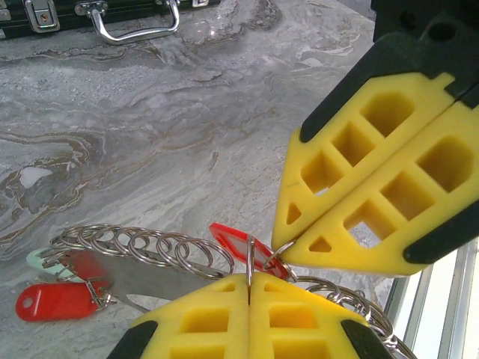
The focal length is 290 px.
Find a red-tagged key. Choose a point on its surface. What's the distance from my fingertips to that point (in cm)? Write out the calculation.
Where the fingertips would meet: pixel (247, 290), depth: about 9.3 cm
Red-tagged key: pixel (46, 302), depth: about 17.7 cm
Forward = object depth - fingertip depth = 17.7 - 9.3 = 8.4 cm
Right of the fingertips: about -12.2 cm
Down from the fingertips: about 4.0 cm
Total distance = sqrt(forward^2 + right^2 + down^2) = sqrt(8.4^2 + (-12.2)^2 + 4.0^2) = 15.3 cm
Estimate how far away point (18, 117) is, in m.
0.256
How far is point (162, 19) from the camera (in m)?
0.383
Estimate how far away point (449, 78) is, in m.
0.070
